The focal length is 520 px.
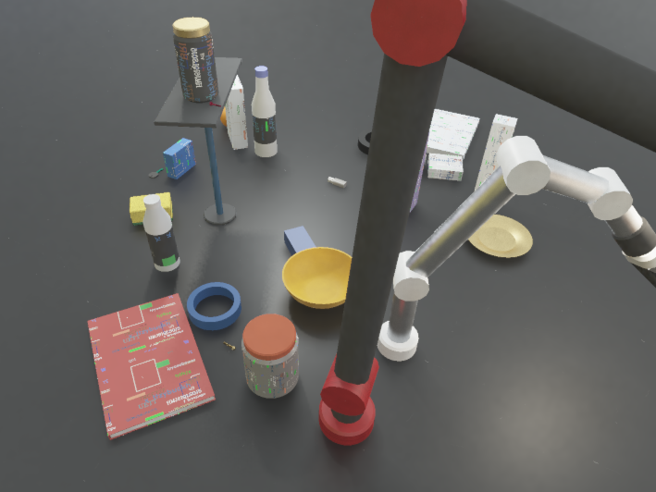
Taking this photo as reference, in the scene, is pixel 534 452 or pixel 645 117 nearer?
pixel 645 117

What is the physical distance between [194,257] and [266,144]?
0.41 metres

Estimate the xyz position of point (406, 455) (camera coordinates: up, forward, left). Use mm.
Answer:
(-316, 789, -118)

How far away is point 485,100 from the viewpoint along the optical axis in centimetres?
165.7

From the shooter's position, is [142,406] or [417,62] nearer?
[417,62]

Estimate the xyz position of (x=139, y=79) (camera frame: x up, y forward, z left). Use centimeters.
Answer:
(54.8, 170.0, 62.2)

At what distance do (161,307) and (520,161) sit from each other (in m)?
0.67

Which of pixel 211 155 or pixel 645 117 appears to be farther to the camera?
pixel 211 155

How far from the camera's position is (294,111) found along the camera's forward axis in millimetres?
1570

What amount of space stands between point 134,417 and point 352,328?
405 millimetres

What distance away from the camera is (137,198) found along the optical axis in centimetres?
116.9

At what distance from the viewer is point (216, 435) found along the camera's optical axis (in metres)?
0.80

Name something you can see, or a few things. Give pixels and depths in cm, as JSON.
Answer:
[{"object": "box", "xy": [445, 166], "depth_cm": 131.8}, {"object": "jar", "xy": [195, 59], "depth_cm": 87.4}, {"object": "bottle", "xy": [160, 235], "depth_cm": 99.3}, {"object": "plate", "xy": [502, 238], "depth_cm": 115.9}]

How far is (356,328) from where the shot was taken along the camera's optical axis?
632mm

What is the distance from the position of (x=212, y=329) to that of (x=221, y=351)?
5.3cm

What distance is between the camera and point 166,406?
0.82 meters

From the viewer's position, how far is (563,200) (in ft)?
4.19

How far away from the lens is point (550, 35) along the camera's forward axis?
0.38 metres
